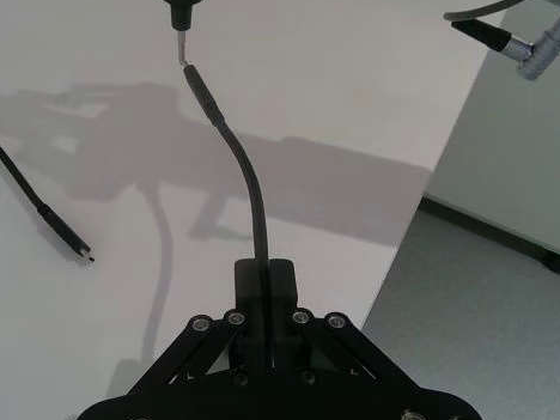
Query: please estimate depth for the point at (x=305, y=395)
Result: 0.113 meters
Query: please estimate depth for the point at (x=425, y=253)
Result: 1.151 meters
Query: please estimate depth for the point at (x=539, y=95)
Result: 0.830 meters
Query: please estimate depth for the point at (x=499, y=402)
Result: 0.981 meters
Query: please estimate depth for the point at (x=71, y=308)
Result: 0.232 meters
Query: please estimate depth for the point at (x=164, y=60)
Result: 0.337 meters
